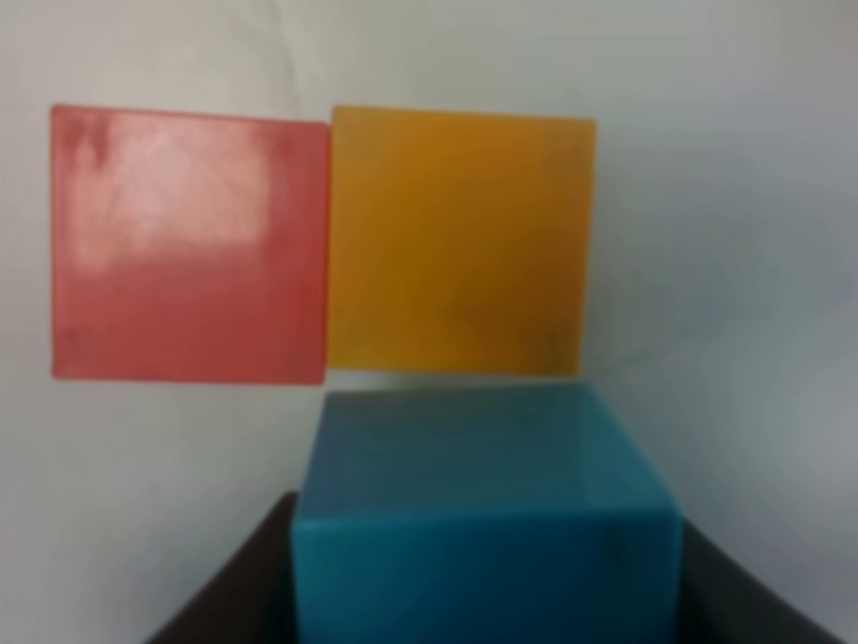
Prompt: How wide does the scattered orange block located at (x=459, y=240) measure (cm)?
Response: About 4.0 cm

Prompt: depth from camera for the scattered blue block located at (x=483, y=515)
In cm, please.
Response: About 8.9 cm

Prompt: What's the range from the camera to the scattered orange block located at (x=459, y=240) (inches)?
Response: About 4.9 in

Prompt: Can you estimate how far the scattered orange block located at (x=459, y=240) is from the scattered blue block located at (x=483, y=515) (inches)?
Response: About 1.9 in

